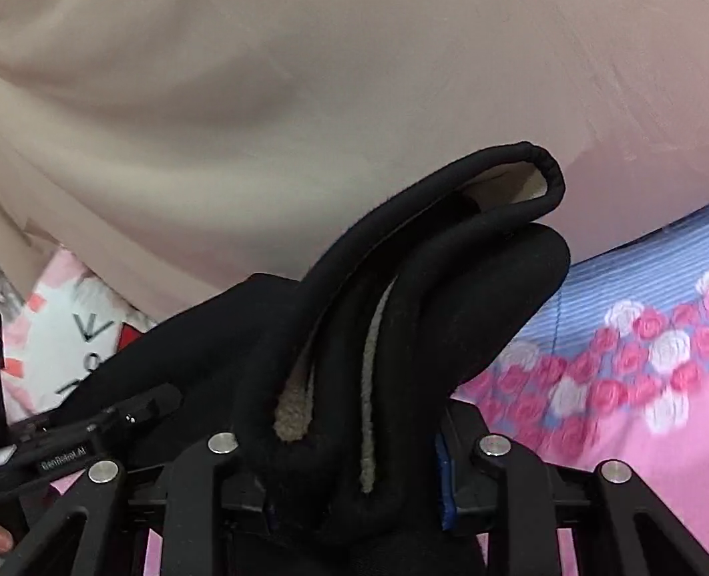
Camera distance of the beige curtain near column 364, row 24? Maybe 21.1 cm.
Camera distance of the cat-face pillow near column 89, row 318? Maybe 67.1 cm.
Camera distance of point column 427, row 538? Maybe 7.6 cm.
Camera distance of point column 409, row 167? Maybe 27.0 cm.
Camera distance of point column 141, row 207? Maybe 38.2 cm.
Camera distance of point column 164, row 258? Maybe 49.6 cm.
